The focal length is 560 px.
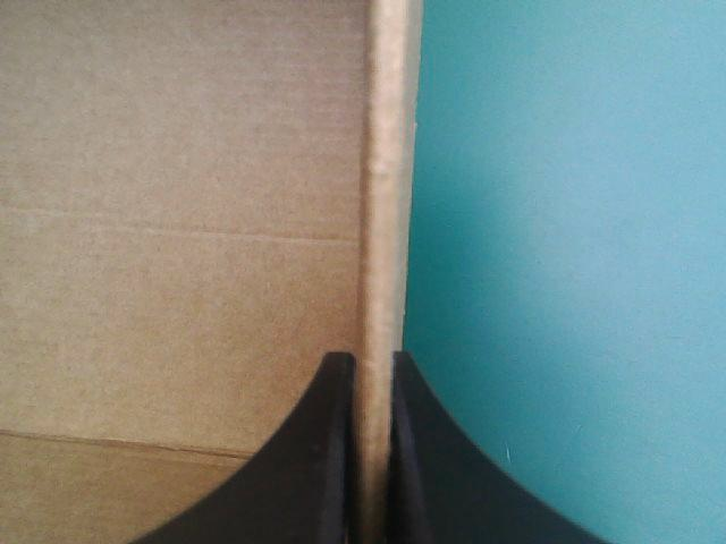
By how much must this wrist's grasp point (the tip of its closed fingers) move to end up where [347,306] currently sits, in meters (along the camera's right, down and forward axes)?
(-0.006, -0.014, 0.048)

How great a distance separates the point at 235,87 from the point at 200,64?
12 mm

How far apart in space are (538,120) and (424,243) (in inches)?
3.45

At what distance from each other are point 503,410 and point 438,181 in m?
0.124

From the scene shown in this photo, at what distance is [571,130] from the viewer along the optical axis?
291mm

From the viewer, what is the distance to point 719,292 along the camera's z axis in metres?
0.261

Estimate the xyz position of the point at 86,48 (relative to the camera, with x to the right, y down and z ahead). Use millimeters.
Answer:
(-78, -56, 161)

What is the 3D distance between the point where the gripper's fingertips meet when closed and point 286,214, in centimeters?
6.5

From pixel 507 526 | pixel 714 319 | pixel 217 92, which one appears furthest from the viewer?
pixel 714 319

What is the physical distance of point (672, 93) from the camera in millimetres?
279

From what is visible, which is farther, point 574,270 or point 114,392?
point 574,270

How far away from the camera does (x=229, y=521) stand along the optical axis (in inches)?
2.45

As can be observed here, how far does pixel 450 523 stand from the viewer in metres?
0.063

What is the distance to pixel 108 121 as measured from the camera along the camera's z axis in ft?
0.539

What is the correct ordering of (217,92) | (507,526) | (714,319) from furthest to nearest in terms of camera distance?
(714,319) → (217,92) → (507,526)

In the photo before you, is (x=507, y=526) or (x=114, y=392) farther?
(x=114, y=392)

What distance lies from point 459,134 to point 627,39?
0.312 feet

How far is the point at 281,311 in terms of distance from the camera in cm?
17.3

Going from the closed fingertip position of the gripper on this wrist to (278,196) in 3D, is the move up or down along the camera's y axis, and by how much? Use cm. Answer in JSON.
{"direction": "up", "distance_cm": 4.7}

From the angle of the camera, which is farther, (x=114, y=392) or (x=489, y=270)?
(x=489, y=270)

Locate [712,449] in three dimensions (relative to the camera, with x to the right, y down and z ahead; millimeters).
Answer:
(157, 91, 253)

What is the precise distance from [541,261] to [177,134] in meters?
0.195

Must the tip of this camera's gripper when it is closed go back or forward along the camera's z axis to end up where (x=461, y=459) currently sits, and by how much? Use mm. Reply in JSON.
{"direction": "back", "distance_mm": 43}

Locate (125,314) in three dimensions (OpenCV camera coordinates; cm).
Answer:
(-7.4, 2.2, 17.6)

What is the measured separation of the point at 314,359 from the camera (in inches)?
6.93

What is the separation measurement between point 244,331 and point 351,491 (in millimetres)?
92

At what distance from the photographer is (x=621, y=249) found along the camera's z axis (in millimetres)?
276
